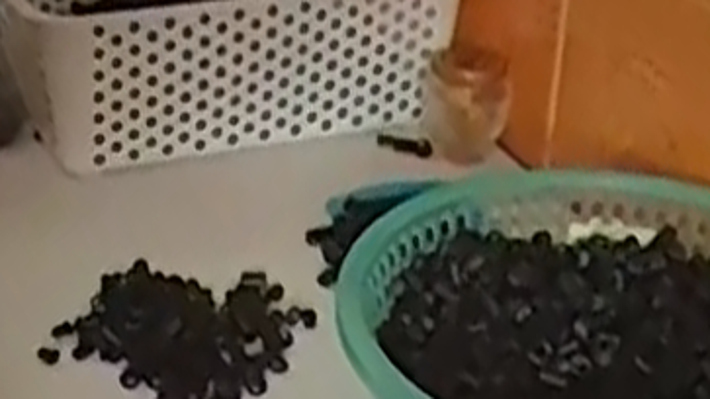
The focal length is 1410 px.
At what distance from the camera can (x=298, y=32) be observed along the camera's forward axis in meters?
0.85

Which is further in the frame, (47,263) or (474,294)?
(47,263)

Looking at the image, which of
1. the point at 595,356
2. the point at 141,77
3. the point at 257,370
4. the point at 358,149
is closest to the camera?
the point at 595,356

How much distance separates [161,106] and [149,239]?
0.09 metres

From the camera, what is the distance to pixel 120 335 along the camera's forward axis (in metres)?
0.70

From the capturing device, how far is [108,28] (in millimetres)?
772

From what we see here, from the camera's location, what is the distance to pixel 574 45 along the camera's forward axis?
0.86 m

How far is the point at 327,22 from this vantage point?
0.86 metres

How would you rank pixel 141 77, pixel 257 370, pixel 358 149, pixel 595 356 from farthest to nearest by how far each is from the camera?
1. pixel 358 149
2. pixel 141 77
3. pixel 257 370
4. pixel 595 356

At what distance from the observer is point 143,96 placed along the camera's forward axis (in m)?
0.82

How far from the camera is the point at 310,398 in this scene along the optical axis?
670 mm

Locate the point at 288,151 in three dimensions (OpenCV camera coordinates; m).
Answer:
(-0.042, -0.030, 0.881)

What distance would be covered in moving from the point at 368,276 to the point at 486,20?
340 mm

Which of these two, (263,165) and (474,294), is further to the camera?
(263,165)

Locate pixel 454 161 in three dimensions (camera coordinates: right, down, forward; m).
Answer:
(0.064, -0.024, 0.913)

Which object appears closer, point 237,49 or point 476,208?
point 476,208

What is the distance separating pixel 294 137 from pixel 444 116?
0.10 meters

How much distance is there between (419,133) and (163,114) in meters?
0.18

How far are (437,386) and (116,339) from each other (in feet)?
0.65

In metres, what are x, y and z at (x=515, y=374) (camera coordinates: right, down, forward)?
(0.070, 0.077, 0.619)

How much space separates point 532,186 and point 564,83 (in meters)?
0.18

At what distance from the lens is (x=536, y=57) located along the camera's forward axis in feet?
3.08

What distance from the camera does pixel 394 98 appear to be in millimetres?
912
